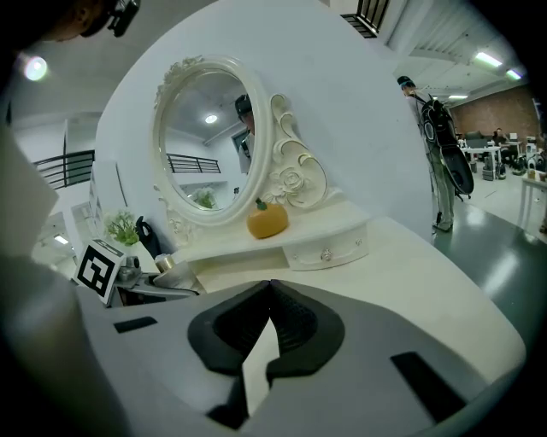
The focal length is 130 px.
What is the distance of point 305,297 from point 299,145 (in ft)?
1.04

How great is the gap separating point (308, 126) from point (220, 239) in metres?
0.45

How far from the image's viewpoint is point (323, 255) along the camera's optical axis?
0.726 ft

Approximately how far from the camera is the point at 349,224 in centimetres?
20.1

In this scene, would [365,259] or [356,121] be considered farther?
[356,121]

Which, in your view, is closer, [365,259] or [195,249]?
[365,259]

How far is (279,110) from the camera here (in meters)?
0.27

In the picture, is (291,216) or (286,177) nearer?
(286,177)

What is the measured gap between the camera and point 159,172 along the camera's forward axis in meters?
0.43

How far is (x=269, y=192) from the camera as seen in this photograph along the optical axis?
1.146 ft

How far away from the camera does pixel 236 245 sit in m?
0.32

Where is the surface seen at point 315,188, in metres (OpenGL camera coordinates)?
(0.107, 0.071, -0.313)

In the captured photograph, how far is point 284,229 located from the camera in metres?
0.29

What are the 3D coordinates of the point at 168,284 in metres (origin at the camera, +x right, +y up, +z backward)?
(-0.158, -0.104, -0.150)

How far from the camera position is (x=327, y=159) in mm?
313

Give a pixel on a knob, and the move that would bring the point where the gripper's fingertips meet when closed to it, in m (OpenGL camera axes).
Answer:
(325, 253), offset (0.102, -0.016, -0.115)

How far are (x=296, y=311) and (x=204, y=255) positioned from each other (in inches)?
13.55

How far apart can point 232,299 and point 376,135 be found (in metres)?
0.46
